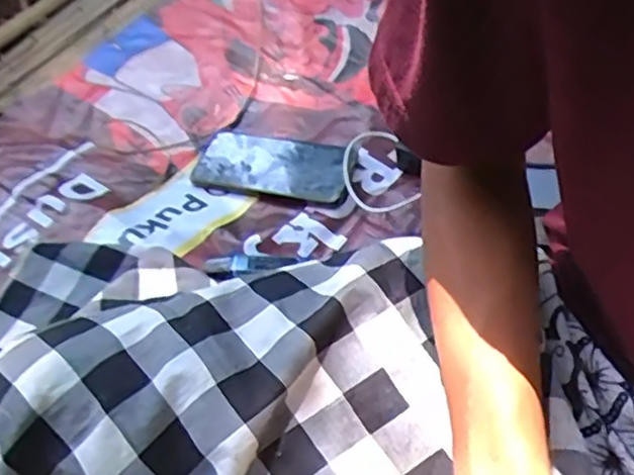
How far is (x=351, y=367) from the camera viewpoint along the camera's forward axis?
410mm

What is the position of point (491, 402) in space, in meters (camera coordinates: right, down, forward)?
(0.089, 0.084, 0.340)

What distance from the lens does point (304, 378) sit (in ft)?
1.32

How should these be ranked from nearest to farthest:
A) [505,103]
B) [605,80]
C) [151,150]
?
[605,80] → [505,103] → [151,150]

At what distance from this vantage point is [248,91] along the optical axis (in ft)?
2.70

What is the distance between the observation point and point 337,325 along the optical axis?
1.366ft

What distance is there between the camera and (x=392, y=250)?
0.46 m

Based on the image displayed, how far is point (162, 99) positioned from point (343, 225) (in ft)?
1.04

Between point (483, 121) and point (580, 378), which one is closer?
point (483, 121)

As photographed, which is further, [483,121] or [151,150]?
[151,150]

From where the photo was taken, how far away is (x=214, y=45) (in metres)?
0.89

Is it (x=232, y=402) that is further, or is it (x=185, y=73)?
(x=185, y=73)

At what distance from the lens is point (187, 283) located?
0.60 metres

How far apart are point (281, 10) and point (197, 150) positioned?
0.908 feet

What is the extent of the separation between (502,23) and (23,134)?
69.1 cm

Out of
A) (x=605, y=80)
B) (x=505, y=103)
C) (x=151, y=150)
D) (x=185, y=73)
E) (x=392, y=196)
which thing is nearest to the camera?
(x=605, y=80)

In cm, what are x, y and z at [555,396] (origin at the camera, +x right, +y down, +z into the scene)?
(13.6, 9.1, 37.8)

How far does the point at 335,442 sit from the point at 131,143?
492 millimetres

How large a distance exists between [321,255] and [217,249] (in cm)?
10.0

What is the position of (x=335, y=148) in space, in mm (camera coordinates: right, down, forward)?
(20, -98, 735)

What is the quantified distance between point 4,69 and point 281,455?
0.79 meters

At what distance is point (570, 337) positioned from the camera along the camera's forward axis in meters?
0.40

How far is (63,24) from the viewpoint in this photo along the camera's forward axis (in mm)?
1025
